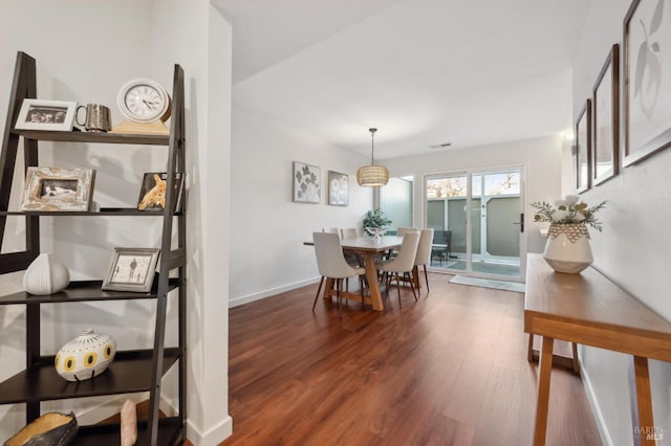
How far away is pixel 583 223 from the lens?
1280 mm

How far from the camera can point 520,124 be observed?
13.0 feet

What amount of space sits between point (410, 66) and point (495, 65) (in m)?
0.80

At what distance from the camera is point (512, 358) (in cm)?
211

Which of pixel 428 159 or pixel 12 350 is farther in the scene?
pixel 428 159

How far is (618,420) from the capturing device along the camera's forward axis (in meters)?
1.14

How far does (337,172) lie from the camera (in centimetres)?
516

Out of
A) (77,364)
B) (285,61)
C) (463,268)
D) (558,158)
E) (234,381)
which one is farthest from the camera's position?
(463,268)

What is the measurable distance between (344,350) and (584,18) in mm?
3086

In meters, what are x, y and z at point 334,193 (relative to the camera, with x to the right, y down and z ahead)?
(-0.01, -0.57, 5.08)

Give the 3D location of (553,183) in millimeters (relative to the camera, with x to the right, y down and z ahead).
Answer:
(3686, -666, 4473)

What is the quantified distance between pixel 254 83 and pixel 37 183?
2318 mm

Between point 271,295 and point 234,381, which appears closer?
point 234,381

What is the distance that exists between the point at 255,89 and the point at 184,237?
2.37m

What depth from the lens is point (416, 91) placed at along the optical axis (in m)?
2.99

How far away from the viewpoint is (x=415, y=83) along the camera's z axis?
2.81 metres

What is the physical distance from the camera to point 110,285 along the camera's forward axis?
3.71 ft

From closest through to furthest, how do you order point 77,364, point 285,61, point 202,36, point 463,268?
point 77,364, point 202,36, point 285,61, point 463,268

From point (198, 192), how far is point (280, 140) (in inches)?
115

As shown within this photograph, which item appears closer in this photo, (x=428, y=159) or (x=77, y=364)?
(x=77, y=364)

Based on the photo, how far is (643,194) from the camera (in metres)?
0.94

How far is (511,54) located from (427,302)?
2852mm

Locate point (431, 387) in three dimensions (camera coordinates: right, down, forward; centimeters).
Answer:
(64, 110, 175)
